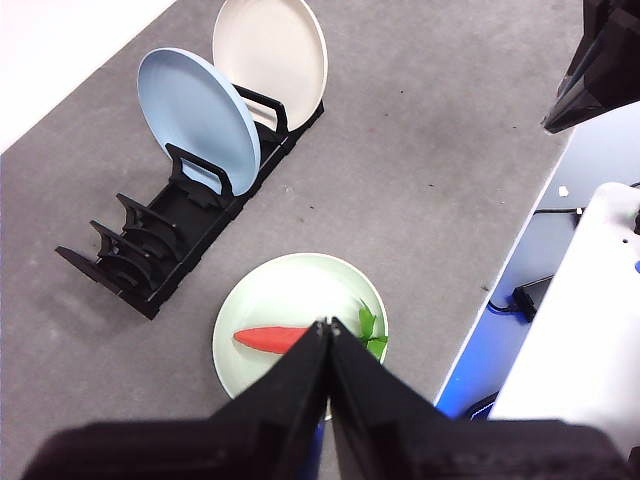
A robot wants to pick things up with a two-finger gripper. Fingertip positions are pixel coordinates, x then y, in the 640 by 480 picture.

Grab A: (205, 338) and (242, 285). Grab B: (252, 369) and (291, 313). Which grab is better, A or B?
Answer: B

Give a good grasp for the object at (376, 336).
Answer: [[279, 322], [281, 359]]

